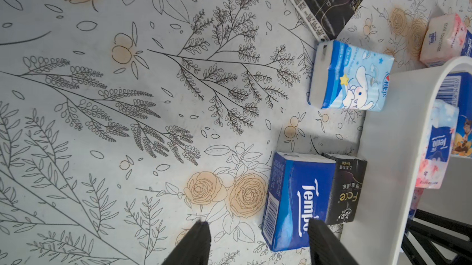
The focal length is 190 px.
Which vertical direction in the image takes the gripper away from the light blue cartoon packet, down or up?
down
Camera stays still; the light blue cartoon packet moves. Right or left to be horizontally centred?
left
